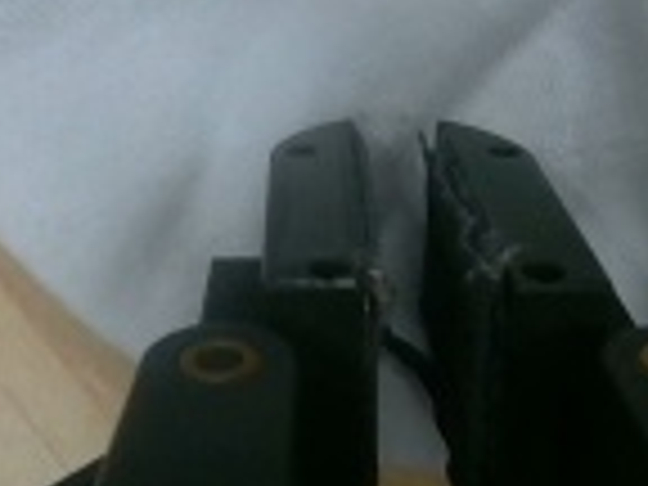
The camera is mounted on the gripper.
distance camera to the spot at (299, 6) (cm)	9.7
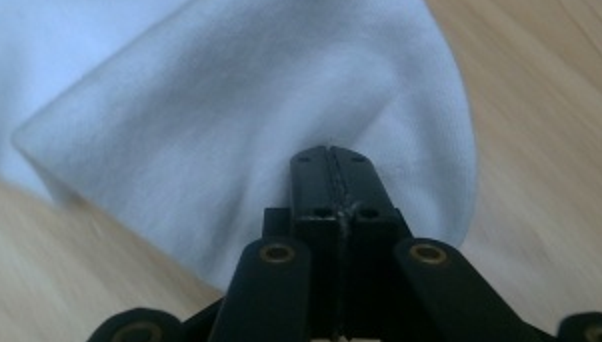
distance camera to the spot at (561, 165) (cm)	12.8
